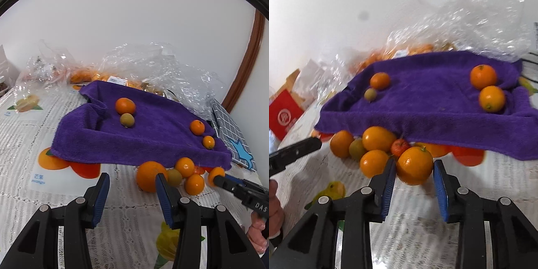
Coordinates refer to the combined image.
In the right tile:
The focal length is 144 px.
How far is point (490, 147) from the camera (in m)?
0.134
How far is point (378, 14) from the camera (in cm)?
39.2
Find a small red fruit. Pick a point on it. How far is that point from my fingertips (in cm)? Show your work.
Where the fingertips would meet: pixel (415, 166), depth ≈ 12.9 cm
Small red fruit: pixel (400, 146), depth ≈ 15.3 cm
Forward = object depth - fingertip depth = 15.3 - 12.9 = 2.4 cm
Right of the fingertips ≈ -1.6 cm
Down from the fingertips ≈ -1.5 cm
Total distance = sqrt(forward^2 + right^2 + down^2) = sqrt(2.4^2 + (-1.6)^2 + (-1.5)^2) = 3.3 cm
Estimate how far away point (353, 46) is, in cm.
51.8
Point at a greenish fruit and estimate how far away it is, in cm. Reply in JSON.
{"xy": [357, 149], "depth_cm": 16.6}
